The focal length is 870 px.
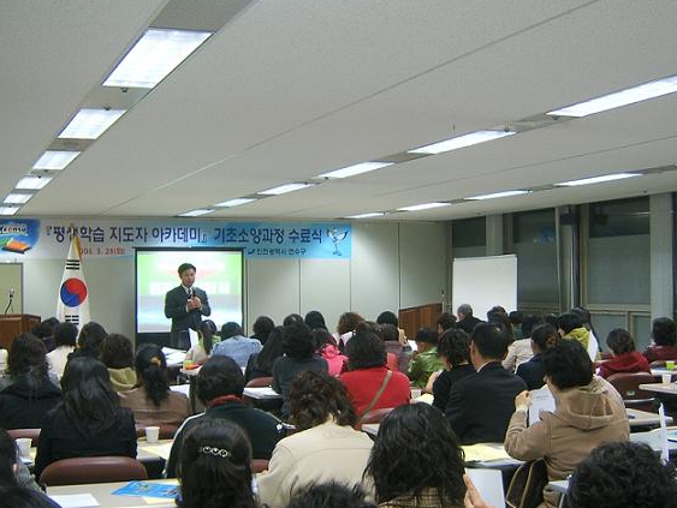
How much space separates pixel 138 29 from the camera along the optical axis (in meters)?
3.81

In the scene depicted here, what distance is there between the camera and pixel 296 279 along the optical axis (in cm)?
1498

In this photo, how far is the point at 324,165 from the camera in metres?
8.35

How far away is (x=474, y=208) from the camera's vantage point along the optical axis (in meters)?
13.4

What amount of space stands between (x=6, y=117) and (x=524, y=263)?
9.98 m

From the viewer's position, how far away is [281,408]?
23.4ft

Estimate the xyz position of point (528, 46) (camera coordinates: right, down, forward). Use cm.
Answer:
(90, -99, 415)

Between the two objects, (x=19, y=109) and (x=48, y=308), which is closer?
(x=19, y=109)

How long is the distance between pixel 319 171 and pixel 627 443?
6724mm

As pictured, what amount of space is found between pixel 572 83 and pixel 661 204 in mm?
7062

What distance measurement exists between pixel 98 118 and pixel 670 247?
7.99 meters

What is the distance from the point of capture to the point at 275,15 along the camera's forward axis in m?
3.63

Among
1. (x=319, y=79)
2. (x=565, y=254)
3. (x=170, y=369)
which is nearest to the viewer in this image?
(x=319, y=79)

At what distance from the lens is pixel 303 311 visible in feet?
49.2

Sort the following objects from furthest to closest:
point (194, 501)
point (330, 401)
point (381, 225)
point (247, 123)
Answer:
point (381, 225)
point (247, 123)
point (330, 401)
point (194, 501)

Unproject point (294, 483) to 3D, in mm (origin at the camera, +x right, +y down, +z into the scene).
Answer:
(-170, 879, 3307)

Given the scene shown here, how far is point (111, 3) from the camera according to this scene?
3.44 metres

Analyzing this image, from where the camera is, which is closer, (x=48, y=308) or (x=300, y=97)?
(x=300, y=97)

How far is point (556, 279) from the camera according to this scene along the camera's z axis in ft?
43.8

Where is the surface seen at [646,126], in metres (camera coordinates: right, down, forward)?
(2.27, -0.94, 6.45)

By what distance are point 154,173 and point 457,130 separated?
3537mm

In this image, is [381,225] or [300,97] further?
[381,225]

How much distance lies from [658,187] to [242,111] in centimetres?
679
